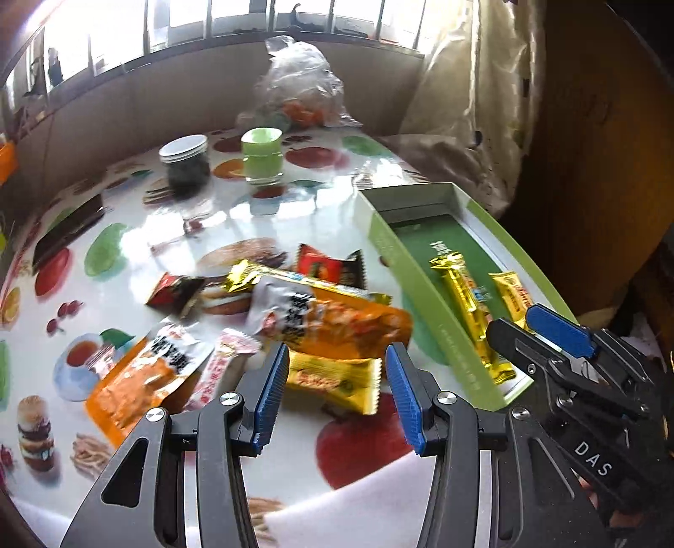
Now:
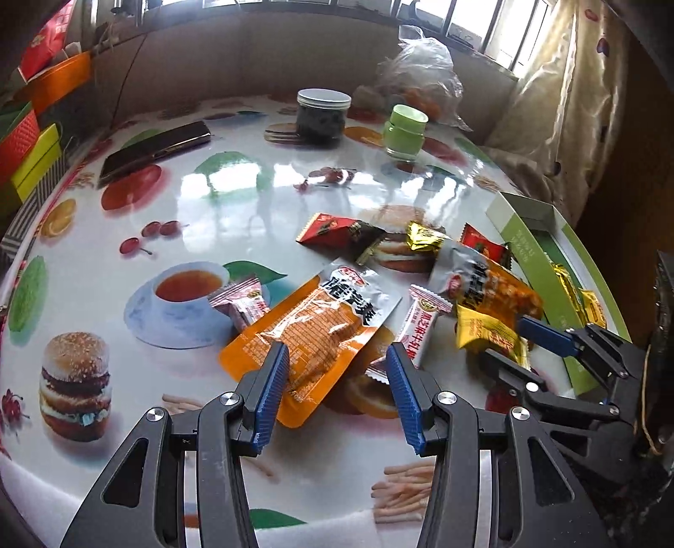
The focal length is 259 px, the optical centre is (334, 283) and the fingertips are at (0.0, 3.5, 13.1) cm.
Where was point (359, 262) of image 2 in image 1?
[183, 315]
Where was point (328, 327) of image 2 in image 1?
[144, 380]
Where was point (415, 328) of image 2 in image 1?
[211, 375]
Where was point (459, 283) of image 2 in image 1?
[273, 321]
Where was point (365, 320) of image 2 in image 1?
[177, 370]
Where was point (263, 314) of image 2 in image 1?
[108, 373]
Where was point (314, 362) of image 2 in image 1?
[133, 407]
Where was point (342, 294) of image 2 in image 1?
[160, 350]
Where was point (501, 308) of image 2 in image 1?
[334, 339]
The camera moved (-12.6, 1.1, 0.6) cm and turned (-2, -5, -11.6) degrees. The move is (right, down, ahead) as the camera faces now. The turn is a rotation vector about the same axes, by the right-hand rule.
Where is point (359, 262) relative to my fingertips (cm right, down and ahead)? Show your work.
Same point in image 1: (183, 315)
Lens distortion: too large to triangulate
Depth ≈ 18.6 cm
Right of the camera = (x - centre x) · depth / focal length = (359 - 334) · 18.6 / 259 = 1.8 cm
Down from the camera = (y - centre y) · depth / focal length = (262 - 283) · 18.6 / 259 = -1.5 cm
Offset = (right, down, depth) - fingertips = (1.8, -1.5, 18.6) - (0.0, 3.5, 13.1) = (1.8, -5.0, 5.5) cm
Between the fingers? no
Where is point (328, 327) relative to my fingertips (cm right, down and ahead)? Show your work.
Same point in image 1: (144, 380)
Lens distortion: too large to triangulate
Depth ≈ 14.2 cm
Right of the camera = (x - centre x) · depth / focal length = (328 - 334) · 14.2 / 259 = -0.3 cm
Down from the camera = (y - centre y) · depth / focal length = (327 - 283) · 14.2 / 259 = 2.4 cm
Offset = (right, down, depth) - fingertips = (-0.3, 2.4, 14.2) - (0.0, 3.5, 13.1) = (-0.3, -1.1, 1.1) cm
Between the fingers? maybe
